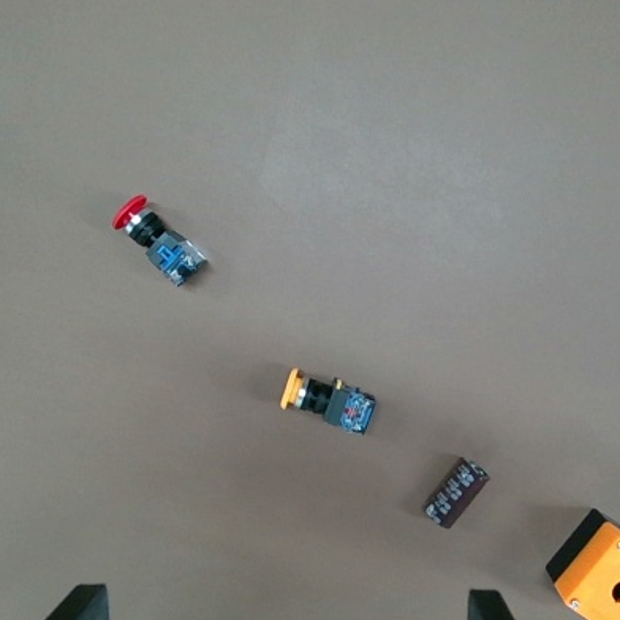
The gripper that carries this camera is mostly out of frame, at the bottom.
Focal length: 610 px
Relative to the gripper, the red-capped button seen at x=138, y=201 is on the left.
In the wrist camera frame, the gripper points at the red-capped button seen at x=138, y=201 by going up.
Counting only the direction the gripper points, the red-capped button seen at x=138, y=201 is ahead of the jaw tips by three hundred seventy millimetres.
